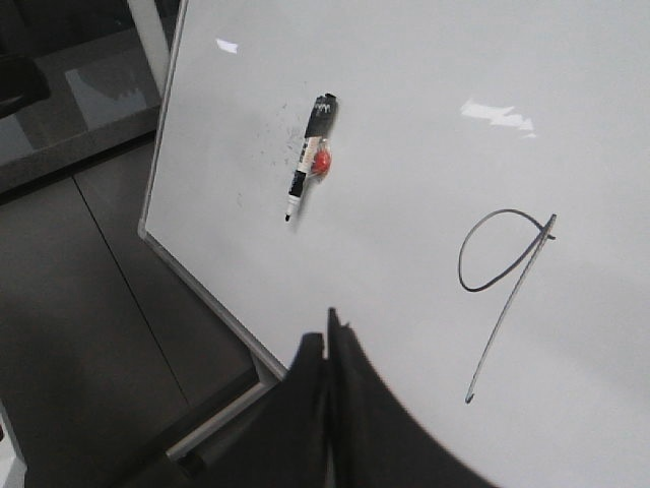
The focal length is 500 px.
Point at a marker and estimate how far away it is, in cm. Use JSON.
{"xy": [323, 112], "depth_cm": 52.0}
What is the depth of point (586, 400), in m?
0.345
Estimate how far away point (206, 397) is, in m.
1.315
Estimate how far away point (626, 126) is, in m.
0.330
